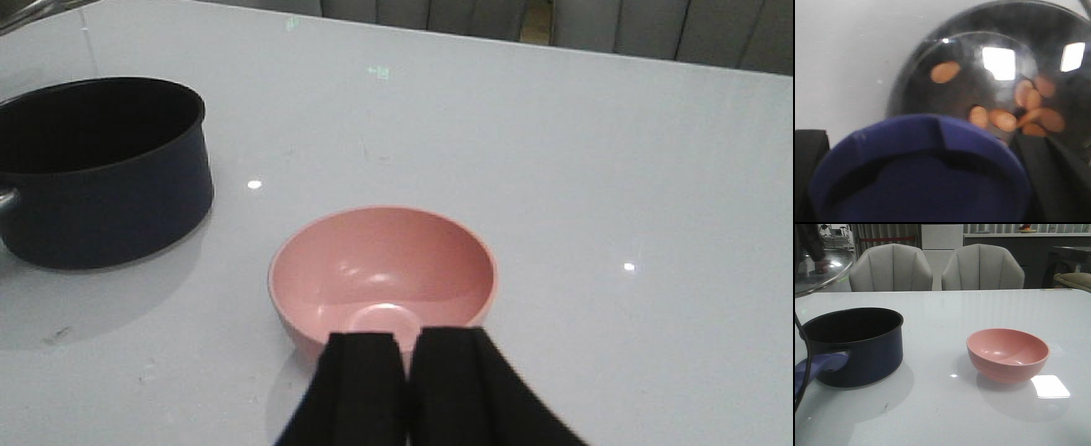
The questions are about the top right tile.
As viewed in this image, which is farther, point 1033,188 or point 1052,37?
point 1052,37

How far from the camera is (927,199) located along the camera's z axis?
0.289 ft

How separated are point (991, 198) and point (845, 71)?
24.5 centimetres

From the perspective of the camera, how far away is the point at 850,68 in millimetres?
309

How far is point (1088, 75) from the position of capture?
277 millimetres

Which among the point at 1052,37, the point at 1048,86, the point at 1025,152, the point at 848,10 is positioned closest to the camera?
the point at 1025,152

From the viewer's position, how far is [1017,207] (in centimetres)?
9.1

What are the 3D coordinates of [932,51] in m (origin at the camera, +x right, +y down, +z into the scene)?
(-0.009, -0.052, 0.310)

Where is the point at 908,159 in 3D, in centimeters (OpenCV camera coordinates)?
(-0.8, 1.1, 8.4)

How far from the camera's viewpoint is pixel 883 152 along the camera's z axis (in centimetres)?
8.2

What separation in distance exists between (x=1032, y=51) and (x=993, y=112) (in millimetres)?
64

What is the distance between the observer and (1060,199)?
0.090 meters

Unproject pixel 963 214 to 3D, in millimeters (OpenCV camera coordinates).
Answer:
(5, 25, 90)

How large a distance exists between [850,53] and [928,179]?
24.4cm

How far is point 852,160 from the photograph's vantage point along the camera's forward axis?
0.265 ft

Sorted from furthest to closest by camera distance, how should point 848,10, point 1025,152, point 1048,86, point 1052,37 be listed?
point 1048,86, point 848,10, point 1052,37, point 1025,152

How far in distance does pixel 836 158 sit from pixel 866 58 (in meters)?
0.240

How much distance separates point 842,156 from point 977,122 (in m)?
0.250

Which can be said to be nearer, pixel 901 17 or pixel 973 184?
pixel 973 184

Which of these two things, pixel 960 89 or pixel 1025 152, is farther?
pixel 960 89

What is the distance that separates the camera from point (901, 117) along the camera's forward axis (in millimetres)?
83

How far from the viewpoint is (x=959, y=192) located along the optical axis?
89 mm
